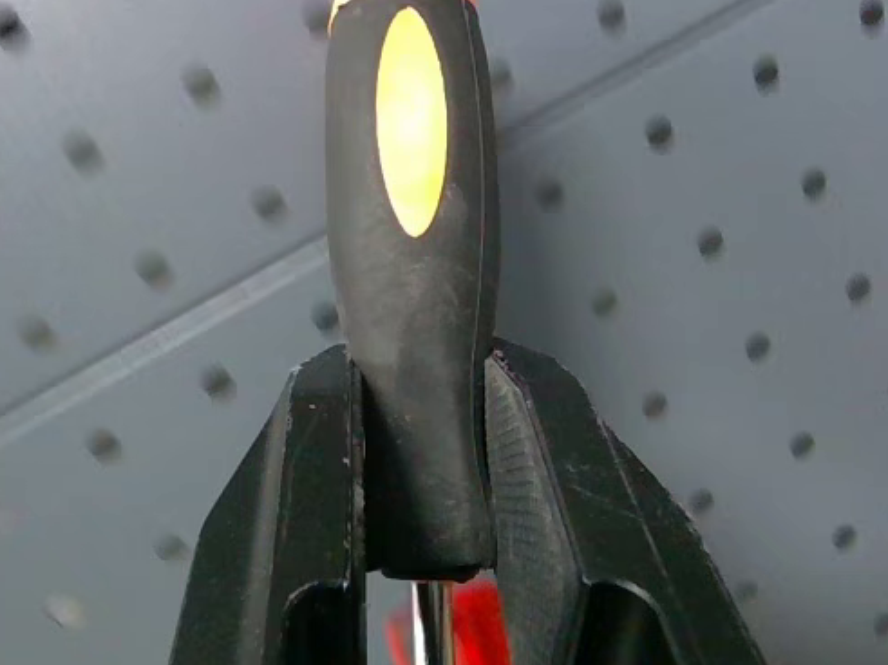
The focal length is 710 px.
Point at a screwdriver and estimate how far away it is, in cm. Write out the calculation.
Pixel: (411, 183)
Opposite edges: (347, 345), (490, 338)
Apparent size = sqrt((490 - 347)**2 + (345 - 338)**2) = 143 px
Physical size ~ 1.8 cm
Distance = focal length * physical size / apparent size = 710 * 1.8 / 143 = 8.9 cm
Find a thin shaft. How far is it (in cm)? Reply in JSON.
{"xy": [431, 597], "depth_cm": 8.8}
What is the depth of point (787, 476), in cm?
15.7
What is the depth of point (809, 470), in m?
0.16
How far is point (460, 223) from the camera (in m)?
0.09
